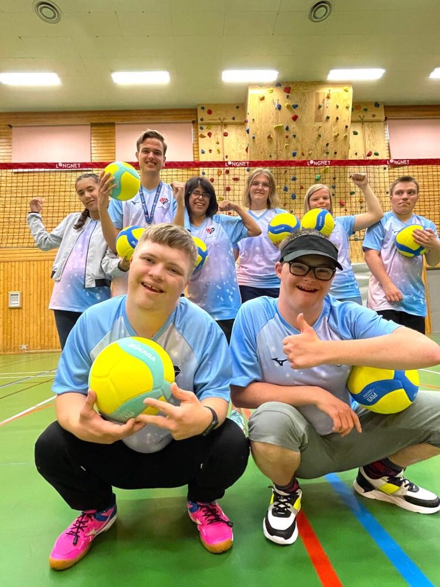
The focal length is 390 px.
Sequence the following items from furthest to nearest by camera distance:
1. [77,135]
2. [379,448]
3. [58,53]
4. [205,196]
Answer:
[77,135] → [58,53] → [205,196] → [379,448]

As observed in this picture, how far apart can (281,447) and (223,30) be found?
941 cm

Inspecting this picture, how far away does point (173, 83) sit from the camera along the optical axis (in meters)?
10.2

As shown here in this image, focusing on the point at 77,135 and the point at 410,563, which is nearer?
the point at 410,563

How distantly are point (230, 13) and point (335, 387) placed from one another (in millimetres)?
8819

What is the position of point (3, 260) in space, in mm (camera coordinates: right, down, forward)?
(-5905, -887, 10641)

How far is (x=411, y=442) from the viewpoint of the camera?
5.70 feet

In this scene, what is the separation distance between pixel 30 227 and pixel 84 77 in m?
7.57

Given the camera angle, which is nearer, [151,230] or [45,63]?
[151,230]

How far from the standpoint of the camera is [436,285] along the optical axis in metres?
11.1

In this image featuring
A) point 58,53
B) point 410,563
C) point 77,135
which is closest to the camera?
point 410,563

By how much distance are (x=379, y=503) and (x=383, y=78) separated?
11373 millimetres

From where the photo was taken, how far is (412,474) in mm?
2145

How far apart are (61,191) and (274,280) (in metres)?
8.47

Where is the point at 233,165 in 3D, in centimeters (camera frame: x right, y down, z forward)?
(26, -255, 777)

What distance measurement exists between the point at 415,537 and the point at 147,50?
33.9 feet

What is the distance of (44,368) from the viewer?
7.21 meters

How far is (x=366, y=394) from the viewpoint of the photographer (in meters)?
1.64

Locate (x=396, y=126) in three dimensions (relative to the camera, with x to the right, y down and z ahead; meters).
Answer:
(5.17, -4.87, 11.41)

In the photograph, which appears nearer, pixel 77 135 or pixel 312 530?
pixel 312 530

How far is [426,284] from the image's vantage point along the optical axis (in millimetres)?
10969

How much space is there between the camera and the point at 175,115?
11.2 meters

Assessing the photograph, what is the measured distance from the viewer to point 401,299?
12.0 feet
